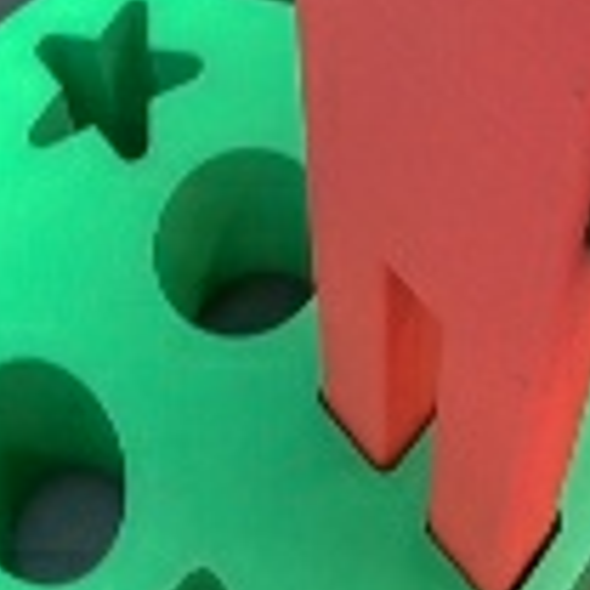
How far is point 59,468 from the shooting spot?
11.32 inches

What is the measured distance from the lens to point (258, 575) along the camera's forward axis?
21.8cm

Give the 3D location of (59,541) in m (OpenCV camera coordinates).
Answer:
(-0.069, 0.055, 0.280)

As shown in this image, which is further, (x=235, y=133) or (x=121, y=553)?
(x=235, y=133)

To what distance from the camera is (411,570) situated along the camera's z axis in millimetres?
215

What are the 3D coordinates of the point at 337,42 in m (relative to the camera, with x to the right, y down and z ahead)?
(0.007, -0.032, 0.151)

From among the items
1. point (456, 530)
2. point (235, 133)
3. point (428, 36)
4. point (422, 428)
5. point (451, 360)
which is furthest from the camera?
point (235, 133)

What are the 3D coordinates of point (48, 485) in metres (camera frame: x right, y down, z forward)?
(-0.075, 0.044, 0.288)

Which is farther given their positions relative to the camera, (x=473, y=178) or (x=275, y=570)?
(x=275, y=570)

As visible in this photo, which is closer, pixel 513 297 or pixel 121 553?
pixel 513 297

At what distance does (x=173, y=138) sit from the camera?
11.04 inches

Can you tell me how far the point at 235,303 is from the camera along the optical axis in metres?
0.311

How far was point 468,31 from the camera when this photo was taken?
0.400 feet

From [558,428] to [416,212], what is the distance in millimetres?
47

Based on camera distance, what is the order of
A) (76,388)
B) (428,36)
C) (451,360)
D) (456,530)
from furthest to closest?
(76,388), (456,530), (451,360), (428,36)

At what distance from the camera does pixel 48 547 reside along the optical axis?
27.9cm

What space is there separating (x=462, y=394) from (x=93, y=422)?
12.5 centimetres

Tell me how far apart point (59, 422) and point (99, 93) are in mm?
93

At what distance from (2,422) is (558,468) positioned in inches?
6.17

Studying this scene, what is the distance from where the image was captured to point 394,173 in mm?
156

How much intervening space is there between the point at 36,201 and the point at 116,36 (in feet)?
0.197

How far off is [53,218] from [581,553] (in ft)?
0.539

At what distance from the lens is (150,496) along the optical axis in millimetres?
229
